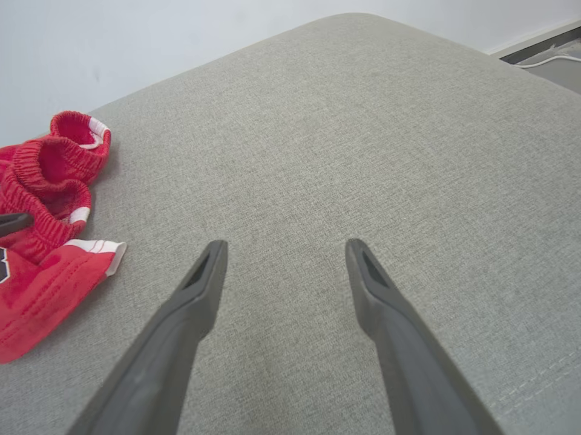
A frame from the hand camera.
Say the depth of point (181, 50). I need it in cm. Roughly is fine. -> 51
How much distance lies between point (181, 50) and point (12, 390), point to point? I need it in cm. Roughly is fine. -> 53
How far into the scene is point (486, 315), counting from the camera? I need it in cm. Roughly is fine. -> 14
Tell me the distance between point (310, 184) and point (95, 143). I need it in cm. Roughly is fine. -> 19
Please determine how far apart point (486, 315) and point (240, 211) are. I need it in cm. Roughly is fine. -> 15
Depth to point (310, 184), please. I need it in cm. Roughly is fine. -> 20
